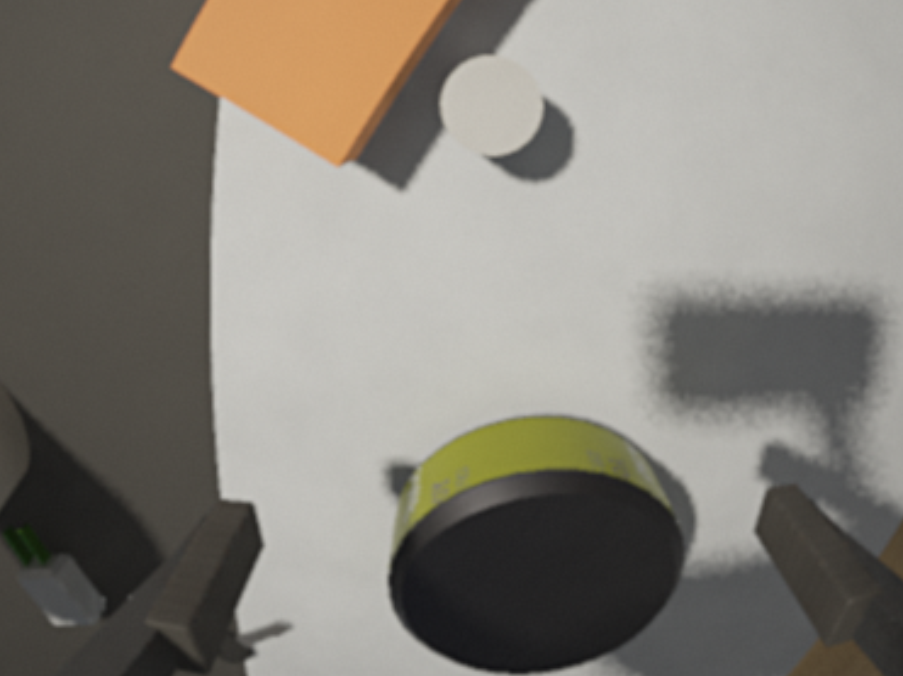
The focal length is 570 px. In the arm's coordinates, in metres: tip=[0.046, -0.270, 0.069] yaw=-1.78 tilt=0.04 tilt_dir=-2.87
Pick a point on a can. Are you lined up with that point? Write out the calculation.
Can: at (531, 548)
Where the gripper would land: (497, 395)
Gap right in the picture ≈ 0.007 m
Gap up in the picture ≈ -0.026 m
Picture right, in the arm's axes = (cos(yaw), sin(yaw)) = (cos(-1.78), sin(-1.78)) = (-0.208, -0.978)
Picture up, in the arm's axes = (-sin(yaw), cos(yaw)) = (0.978, -0.208)
Move = gap right × picture right + gap up × picture up = 0.007 × (-0.208, -0.978) + (-0.026) × (0.978, -0.208) = (-0.027, -0.001) m
Goal = tip + move = (0.046, -0.270) + (-0.027, -0.001) = (0.019, -0.271) m
Distance to move = √((-0.027)² + (-0.001)²) = 0.027 m
Lined up (within 0.02 m)? 0.027 ≥ 0.02, so no
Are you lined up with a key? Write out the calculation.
Key: at (244, 640)
Where the gripper would land: (497, 395)
Gap right in the picture ≈ -0.098 m
Gap up in the picture ≈ -0.115 m
Picture right, in the arm's axes = (cos(yaw), sin(yaw)) = (cos(-1.78), sin(-1.78)) = (-0.208, -0.978)
Picture up, in the arm's axes = (-sin(yaw), cos(yaw)) = (0.978, -0.208)
Move = gap right × picture right + gap up × picture up = -0.098 × (-0.208, -0.978) + (-0.115) × (0.978, -0.208) = (-0.092, 0.120) m
Goal = tip + move = (0.046, -0.270) + (-0.092, 0.120) = (-0.046, -0.150) m
Distance to move = √((-0.092)² + 0.120²) = 0.151 m
Lined up (within 0.02 m)? 0.151 ≥ 0.02, so no
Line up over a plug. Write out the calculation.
Plug: at (54, 582)
Where the gripper would land: (497, 395)
Gap right in the picture ≈ -0.173 m
Gap up in the picture ≈ -0.084 m
Picture right, in the arm's axes = (cos(yaw), sin(yaw)) = (cos(-1.78), sin(-1.78)) = (-0.208, -0.978)
Picture up, in the arm's axes = (-sin(yaw), cos(yaw)) = (0.978, -0.208)
Move = gap right × picture right + gap up × picture up = -0.173 × (-0.208, -0.978) + (-0.084) × (0.978, -0.208) = (-0.046, 0.187) m
Goal = tip + move = (0.046, -0.270) + (-0.046, 0.187) = (0.000, -0.083) m
Distance to move = √((-0.046)² + 0.187²) = 0.193 m
Lined up already (within 0.02 m)? 0.193 ≥ 0.02, so no
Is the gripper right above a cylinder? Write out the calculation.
Cylinder: at (492, 105)
Where the gripper would land: (497, 395)
Gap right in the picture ≈ -0.003 m
Gap up in the picture ≈ 0.078 m
Picture right, in the arm's axes = (cos(yaw), sin(yaw)) = (cos(-1.78), sin(-1.78)) = (-0.208, -0.978)
Picture up, in the arm's axes = (-sin(yaw), cos(yaw)) = (0.978, -0.208)
Move = gap right × picture right + gap up × picture up = -0.003 × (-0.208, -0.978) + 0.078 × (0.978, -0.208) = (0.077, -0.013) m
Goal = tip + move = (0.046, -0.270) + (0.077, -0.013) = (0.123, -0.283) m
Distance to move = √(0.077² + (-0.013)²) = 0.078 m
Lined up (within 0.02 m)? 0.078 ≥ 0.02, so no
